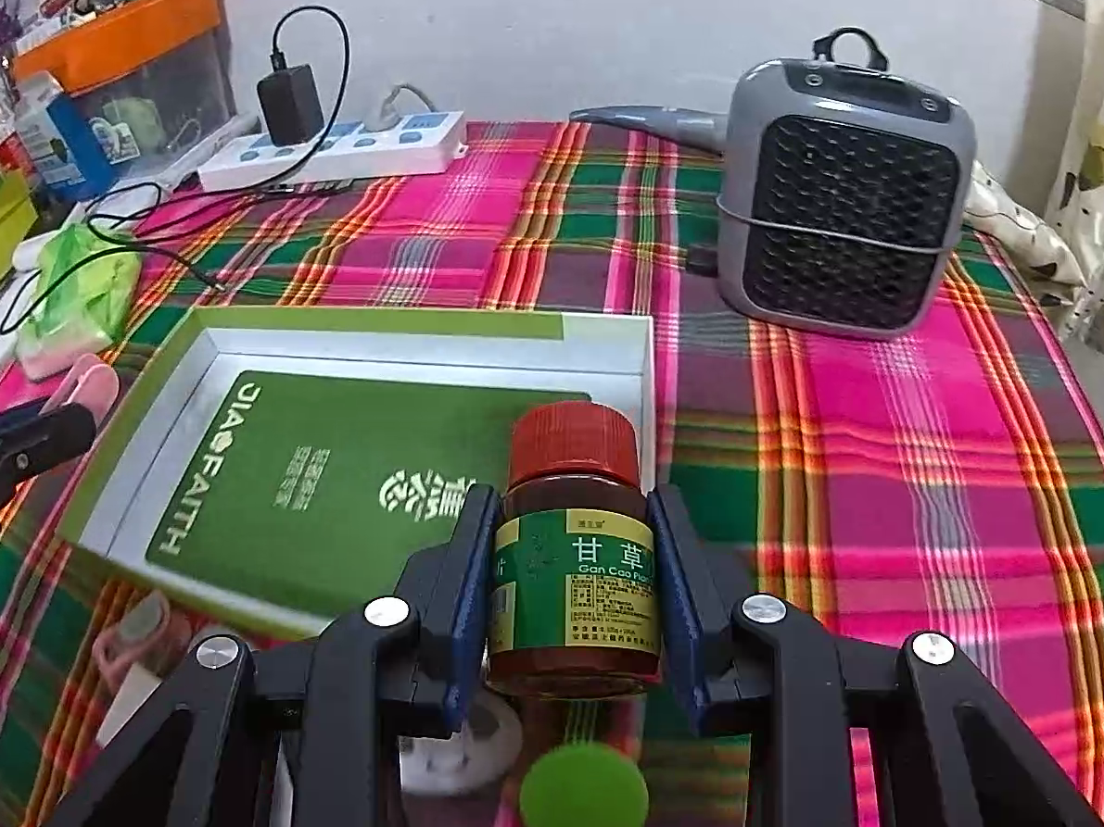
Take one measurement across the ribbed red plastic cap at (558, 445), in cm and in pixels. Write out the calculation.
Physical size ~ 2.6 cm
Endpoints: (511, 448), (635, 442)
Size in pixels = sqrt((635 - 511)**2 + (448 - 442)**2) = 124 px
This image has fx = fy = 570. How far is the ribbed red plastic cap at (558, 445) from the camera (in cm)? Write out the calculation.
Depth = focal length * physical size / size in pixels = 570 * 2.6 / 124 = 12.0 cm
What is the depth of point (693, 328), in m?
0.284
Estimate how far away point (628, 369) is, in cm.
25.5
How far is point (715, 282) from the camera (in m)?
0.303
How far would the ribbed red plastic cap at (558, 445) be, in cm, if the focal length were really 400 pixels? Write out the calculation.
Depth = focal length * physical size / size in pixels = 400 * 2.6 / 124 = 8.4 cm
